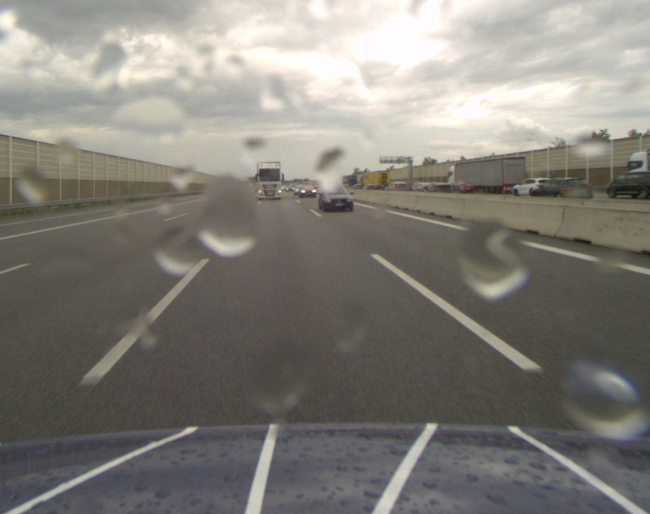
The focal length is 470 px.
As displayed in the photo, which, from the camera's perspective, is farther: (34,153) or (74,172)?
(74,172)

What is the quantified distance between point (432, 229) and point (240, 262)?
7.84m

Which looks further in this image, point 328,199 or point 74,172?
point 74,172

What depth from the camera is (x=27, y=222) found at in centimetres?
2237

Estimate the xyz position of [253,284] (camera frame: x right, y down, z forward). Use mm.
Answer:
(-1241, 434, 7785)

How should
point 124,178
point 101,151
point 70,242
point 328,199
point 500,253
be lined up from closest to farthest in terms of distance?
point 500,253 → point 70,242 → point 328,199 → point 101,151 → point 124,178

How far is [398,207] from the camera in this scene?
2706 cm

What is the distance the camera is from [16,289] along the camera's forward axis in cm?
757

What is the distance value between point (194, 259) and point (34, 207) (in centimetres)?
3146

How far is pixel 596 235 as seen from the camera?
35.7 ft

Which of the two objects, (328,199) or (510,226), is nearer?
(510,226)

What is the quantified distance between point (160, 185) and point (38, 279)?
70909mm

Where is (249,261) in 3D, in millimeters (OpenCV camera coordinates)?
(-1678, 65, 10004)

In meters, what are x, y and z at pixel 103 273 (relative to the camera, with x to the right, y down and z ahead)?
(-4.40, 0.31, 8.85)

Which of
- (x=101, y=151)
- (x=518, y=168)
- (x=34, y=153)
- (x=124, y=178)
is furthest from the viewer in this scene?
(x=124, y=178)

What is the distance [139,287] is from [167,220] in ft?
49.0

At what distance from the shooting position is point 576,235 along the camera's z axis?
37.6 feet

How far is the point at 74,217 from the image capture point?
26449mm

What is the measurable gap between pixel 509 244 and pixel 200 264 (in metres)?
7.40

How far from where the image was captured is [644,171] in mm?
43182

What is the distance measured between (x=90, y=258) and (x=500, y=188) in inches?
2032

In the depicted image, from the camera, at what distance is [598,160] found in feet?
187

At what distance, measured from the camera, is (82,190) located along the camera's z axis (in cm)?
4323
